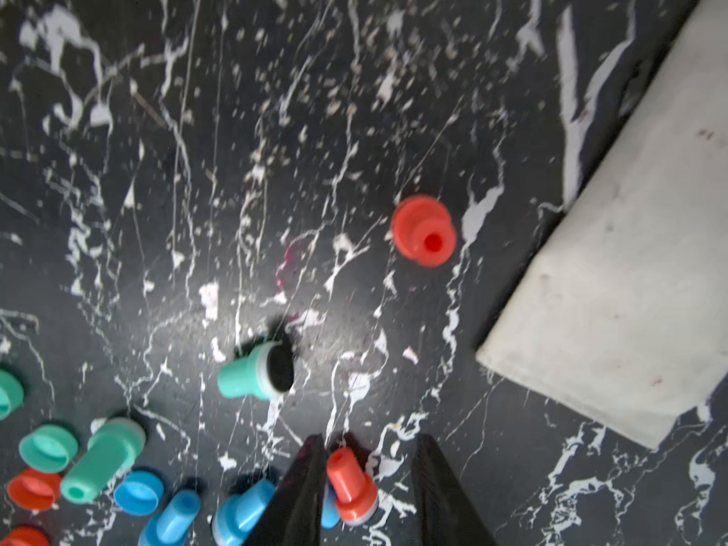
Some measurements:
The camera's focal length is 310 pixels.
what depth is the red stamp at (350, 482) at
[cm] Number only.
18
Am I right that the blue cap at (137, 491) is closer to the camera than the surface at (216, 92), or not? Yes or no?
no
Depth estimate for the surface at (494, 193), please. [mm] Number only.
146
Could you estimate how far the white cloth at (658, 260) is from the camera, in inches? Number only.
6
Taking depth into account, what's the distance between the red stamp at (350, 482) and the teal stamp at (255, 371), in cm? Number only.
9
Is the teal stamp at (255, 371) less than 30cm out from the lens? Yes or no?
yes
